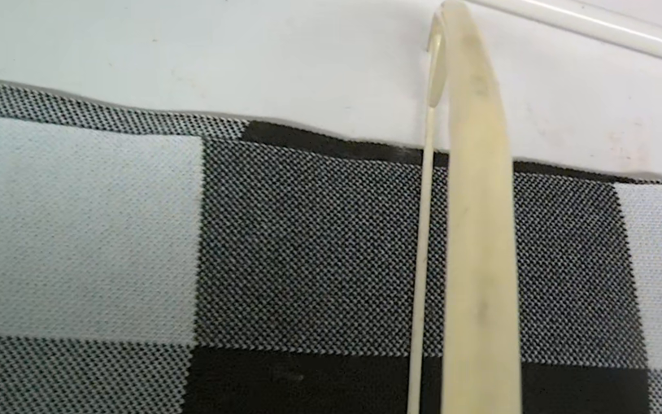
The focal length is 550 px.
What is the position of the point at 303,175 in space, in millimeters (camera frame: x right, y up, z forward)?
(-8, 12, 232)

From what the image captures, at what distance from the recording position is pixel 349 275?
216mm

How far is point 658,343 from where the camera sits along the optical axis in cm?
19.7

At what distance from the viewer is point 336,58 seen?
0.264 m

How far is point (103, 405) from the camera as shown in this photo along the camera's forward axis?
0.677 feet

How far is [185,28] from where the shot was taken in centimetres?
27.2

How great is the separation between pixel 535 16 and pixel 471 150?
0.189m

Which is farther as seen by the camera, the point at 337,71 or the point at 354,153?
the point at 337,71

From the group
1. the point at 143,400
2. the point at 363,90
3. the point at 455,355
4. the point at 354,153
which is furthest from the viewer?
the point at 363,90

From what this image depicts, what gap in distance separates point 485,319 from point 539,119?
186 millimetres

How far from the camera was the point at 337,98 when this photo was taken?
0.839ft

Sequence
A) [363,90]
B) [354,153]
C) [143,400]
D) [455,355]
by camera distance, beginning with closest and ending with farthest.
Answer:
[455,355]
[143,400]
[354,153]
[363,90]

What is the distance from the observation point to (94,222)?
0.229m

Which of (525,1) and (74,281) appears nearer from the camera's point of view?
(74,281)

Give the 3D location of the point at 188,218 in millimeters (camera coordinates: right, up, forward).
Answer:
(-49, -4, 228)

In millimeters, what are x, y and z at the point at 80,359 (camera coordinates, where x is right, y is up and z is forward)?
(-78, -48, 212)

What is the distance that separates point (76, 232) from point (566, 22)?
0.227 m

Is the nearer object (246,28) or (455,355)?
(455,355)

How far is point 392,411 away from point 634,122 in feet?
0.572

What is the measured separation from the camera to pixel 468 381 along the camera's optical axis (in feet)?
0.278

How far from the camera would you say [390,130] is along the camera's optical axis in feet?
0.816

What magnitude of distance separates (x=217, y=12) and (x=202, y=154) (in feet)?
0.245

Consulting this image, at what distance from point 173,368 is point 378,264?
3.01 inches
